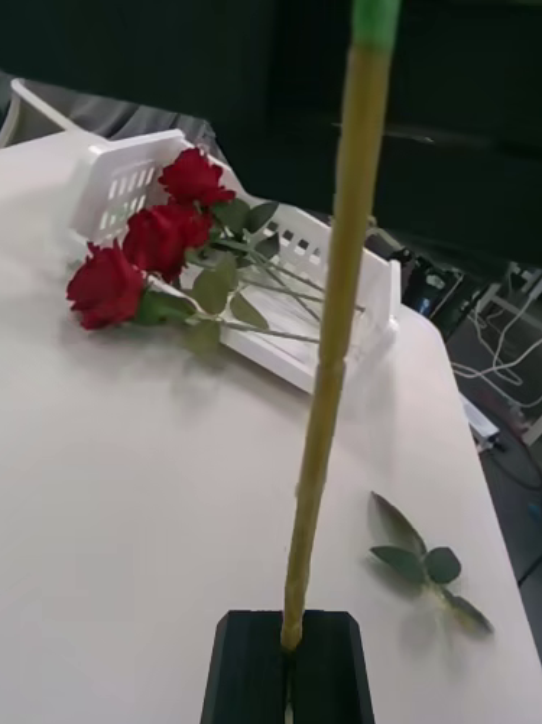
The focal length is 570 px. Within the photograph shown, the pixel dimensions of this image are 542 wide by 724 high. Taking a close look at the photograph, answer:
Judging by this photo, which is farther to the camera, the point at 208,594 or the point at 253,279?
the point at 253,279

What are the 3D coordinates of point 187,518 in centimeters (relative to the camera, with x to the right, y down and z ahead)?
(-6.1, 11.4, 41.9)

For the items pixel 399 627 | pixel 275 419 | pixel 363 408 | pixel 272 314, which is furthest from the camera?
pixel 272 314

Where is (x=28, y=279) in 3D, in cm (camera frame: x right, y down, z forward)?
(-23.4, -8.0, 55.1)

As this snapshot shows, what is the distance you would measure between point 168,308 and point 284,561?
0.856 feet

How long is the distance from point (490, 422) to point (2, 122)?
2435mm

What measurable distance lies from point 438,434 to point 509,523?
1.584 m

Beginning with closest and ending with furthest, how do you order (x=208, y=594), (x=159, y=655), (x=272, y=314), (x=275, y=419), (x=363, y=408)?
1. (x=159, y=655)
2. (x=208, y=594)
3. (x=275, y=419)
4. (x=363, y=408)
5. (x=272, y=314)

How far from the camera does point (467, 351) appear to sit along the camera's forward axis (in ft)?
10.814

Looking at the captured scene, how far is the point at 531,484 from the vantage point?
92.84 inches

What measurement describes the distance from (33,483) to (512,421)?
9.051 ft

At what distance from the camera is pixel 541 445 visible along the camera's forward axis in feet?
8.923

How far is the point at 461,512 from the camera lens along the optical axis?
599 millimetres

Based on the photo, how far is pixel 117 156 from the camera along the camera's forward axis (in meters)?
0.607

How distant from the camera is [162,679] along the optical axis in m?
0.323

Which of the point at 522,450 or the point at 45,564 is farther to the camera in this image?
the point at 522,450

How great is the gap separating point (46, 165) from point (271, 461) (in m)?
0.531

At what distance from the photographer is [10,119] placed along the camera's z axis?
4.014ft

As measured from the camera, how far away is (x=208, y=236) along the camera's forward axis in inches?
28.43

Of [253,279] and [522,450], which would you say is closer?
[253,279]

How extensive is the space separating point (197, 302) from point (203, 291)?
0.049ft

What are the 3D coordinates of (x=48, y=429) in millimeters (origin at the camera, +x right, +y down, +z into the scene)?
(-163, 50, 422)

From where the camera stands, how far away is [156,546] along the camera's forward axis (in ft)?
1.275
